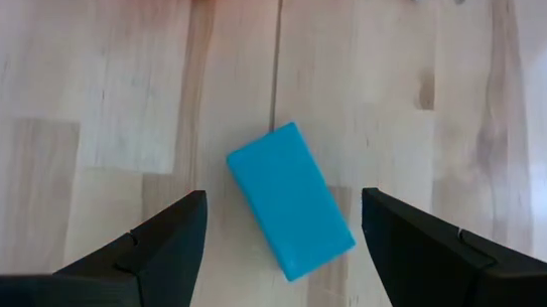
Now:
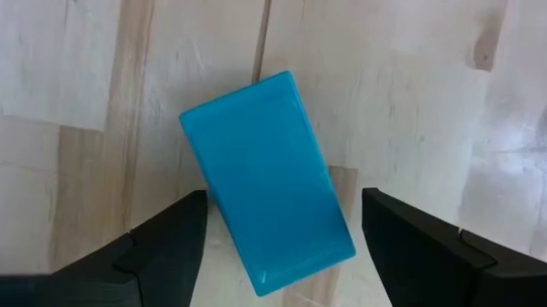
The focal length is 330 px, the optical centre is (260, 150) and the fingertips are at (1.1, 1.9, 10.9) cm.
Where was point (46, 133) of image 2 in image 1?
[134, 178]
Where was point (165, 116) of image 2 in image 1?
[214, 160]
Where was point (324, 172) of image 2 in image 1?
[327, 190]
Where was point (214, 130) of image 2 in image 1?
[250, 164]
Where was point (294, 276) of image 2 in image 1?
[314, 264]
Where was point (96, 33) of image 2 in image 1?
[165, 111]
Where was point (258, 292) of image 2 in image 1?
[288, 277]
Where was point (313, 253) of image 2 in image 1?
[325, 244]
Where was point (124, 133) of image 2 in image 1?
[186, 174]
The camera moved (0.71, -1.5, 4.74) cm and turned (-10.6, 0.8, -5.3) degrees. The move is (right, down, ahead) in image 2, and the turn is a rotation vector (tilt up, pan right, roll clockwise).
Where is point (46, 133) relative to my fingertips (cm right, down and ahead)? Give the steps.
In image 1: (134, 178)
Lens distortion: small
Without the rotation = (134, 178) rotated by (10.6, -0.8, 5.3) degrees = (129, 105)
Shift in x = 129 − 46 = 83 px
Pixels from centre = 129 − 260 = -131 px
Depth = (focal length × move right − pixels from centre × move ahead) ÷ shift = (330 × 0.71 − (-131) × 4.74) ÷ 83 = (234.3 − (-620.94)) ÷ 83 = 855.24 ÷ 83 = 10.3 cm
Right of the camera = (x − centre x) × depth ÷ focal length = (46 − 260) × 10.3 ÷ 330 = -6.7 cm
Down from the camera = (y − centre y) × depth ÷ focal length = (133 − 150) × 10.3 ÷ 330 = -0.5 cm
From the fingertips = (right, down, depth) − fingertips = (-6.7, -0.5, 10.3) − (1.1, 1.9, 10.9) = (-7.8, -2.4, -0.6) cm
Is that point where the fingertips would close? no
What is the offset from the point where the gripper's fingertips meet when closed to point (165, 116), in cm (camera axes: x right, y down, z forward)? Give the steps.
In image 1: (214, 160)
Lens distortion: small
Without the rotation = (214, 160) rotated by (10.6, -0.8, 5.3) degrees = (211, 94)
Shift in x = 211 − 165 = 46 px
Pixels from centre = 211 − 260 = -49 px
Depth = (focal length × move right − pixels from centre × move ahead) ÷ shift = (330 × 0.71 − (-49) × 4.74) ÷ 46 = (234.3 − (-232.26)) ÷ 46 = 466.56 ÷ 46 = 10.1 cm
Right of the camera = (x − centre x) × depth ÷ focal length = (165 − 260) × 10.1 ÷ 330 = -2.9 cm
Down from the camera = (y − centre y) × depth ÷ focal length = (116 − 150) × 10.1 ÷ 330 = -1.0 cm
From the fingertips = (right, down, depth) − fingertips = (-2.9, -1.0, 10.1) − (1.1, 1.9, 10.9) = (-4.0, -2.9, -0.8) cm
Is that point where the fingertips would close? no
